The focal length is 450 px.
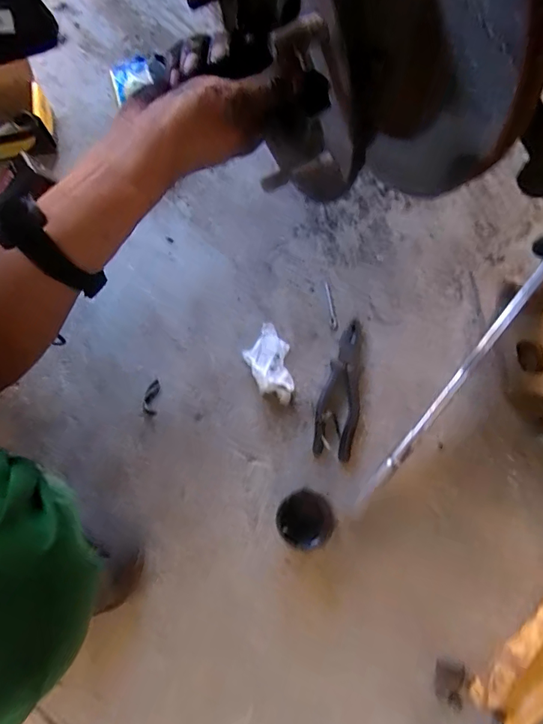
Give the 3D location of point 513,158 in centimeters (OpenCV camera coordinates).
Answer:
(38.0, -31.9, 69.9)

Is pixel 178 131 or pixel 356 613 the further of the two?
pixel 356 613

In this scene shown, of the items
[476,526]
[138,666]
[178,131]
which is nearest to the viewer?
[178,131]

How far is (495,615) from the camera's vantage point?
552 mm

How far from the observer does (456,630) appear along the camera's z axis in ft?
1.811

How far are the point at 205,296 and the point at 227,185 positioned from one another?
0.180m

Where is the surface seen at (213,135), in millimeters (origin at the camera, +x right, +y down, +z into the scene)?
(-39, -153, 299)

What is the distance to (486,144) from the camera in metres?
0.320

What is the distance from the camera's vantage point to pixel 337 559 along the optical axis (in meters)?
0.575

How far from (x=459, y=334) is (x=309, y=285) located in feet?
0.750

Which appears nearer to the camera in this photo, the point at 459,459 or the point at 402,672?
the point at 402,672

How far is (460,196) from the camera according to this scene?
671 mm

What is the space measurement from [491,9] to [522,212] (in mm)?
527

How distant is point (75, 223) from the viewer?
1.019ft

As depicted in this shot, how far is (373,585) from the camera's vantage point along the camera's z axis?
57.0 centimetres

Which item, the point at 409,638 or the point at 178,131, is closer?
the point at 178,131

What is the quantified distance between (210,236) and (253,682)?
595 millimetres

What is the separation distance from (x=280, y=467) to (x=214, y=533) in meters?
0.120

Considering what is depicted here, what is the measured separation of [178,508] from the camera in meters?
0.584

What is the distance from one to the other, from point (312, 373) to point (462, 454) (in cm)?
23.5

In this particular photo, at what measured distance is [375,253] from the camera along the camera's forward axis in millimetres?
669

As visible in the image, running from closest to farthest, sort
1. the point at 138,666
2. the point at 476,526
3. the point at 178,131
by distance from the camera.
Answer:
the point at 178,131, the point at 138,666, the point at 476,526

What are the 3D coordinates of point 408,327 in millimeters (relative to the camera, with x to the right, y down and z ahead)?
(198, -50, 645)
